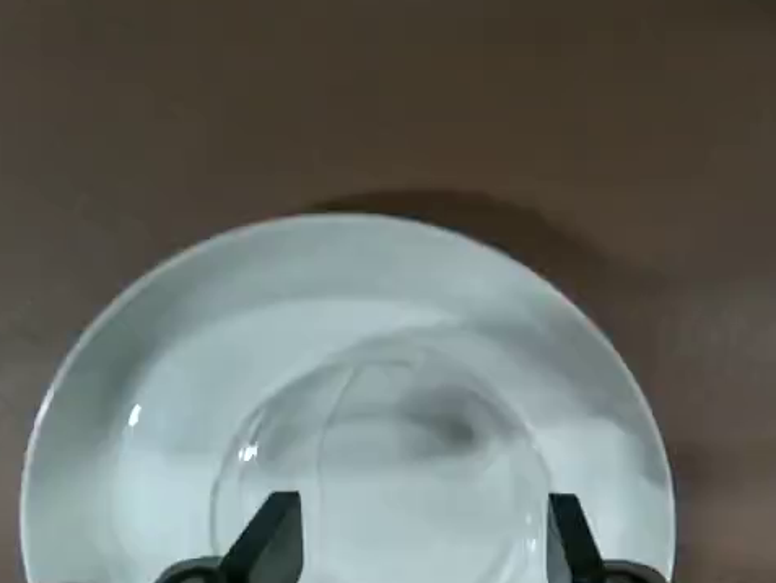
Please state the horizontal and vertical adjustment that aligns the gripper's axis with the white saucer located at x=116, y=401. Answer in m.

left 0.093m, up 0.021m

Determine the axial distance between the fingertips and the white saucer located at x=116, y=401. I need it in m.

about 0.029m

